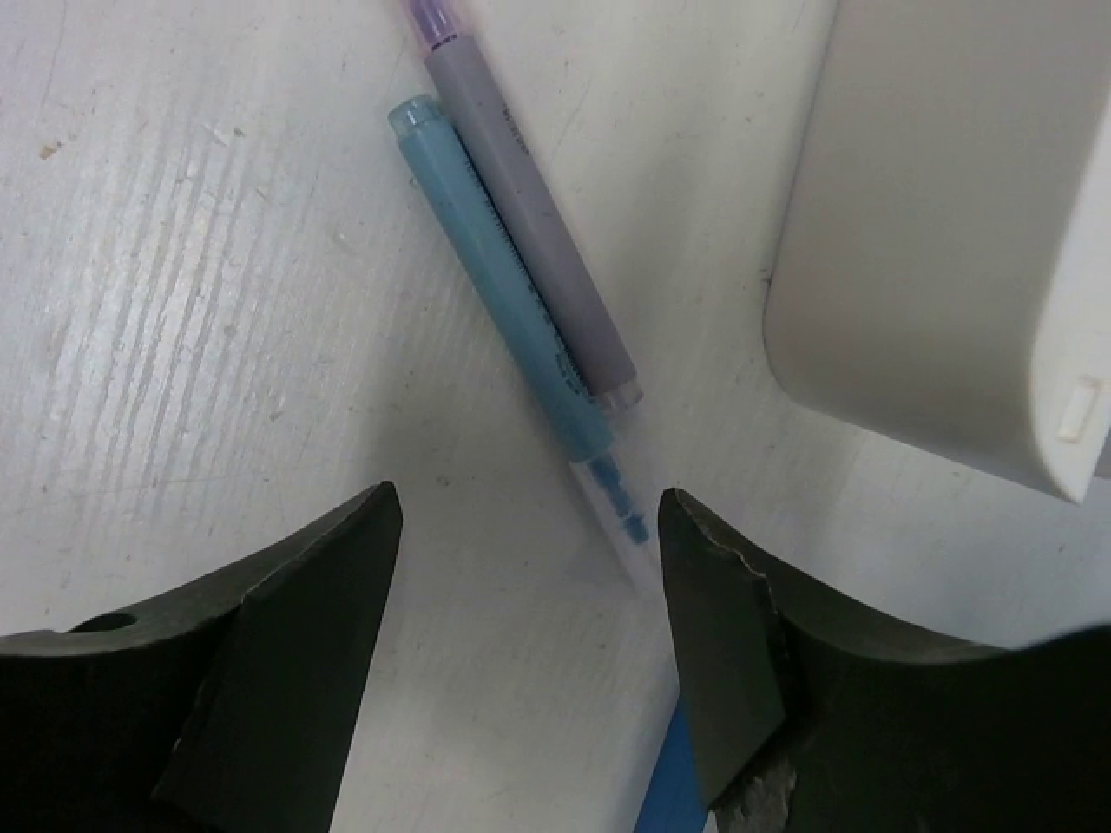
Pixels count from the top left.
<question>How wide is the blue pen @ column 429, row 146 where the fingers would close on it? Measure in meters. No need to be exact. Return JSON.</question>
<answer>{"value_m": 0.01}</answer>
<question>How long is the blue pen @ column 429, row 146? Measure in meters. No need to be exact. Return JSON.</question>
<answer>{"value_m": 0.12}</answer>
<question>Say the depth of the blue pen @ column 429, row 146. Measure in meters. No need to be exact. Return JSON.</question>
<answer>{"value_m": 0.13}</answer>
